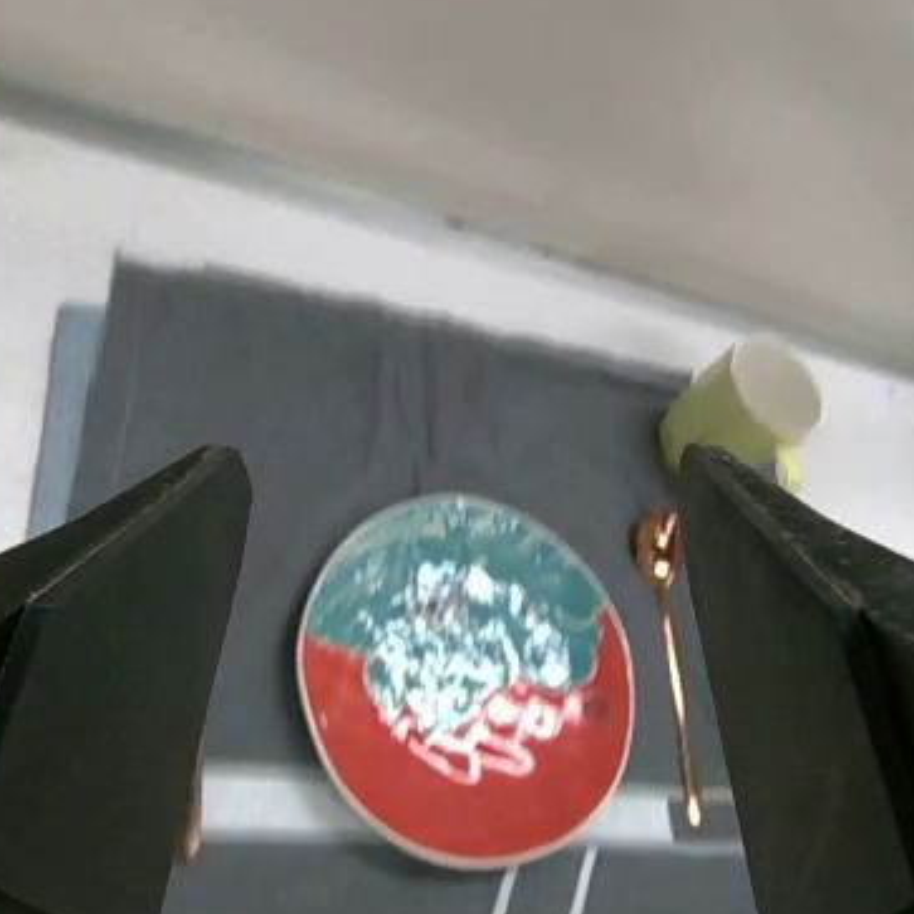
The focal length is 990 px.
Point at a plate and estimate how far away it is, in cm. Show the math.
Pixel: (464, 645)
Endpoints: (334, 551), (596, 813)
Apparent span = √((596 − 334)² + (813 − 551)²) = 371 px
Physical span ≈ 21.6 cm
Depth = focal length × physical span / apparent span = 990 × 21.6 / 371 = 57.6 cm
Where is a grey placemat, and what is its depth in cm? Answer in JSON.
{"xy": [356, 406], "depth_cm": 65.9}
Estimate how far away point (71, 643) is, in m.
0.089
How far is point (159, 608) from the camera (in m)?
0.113
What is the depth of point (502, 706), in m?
0.594
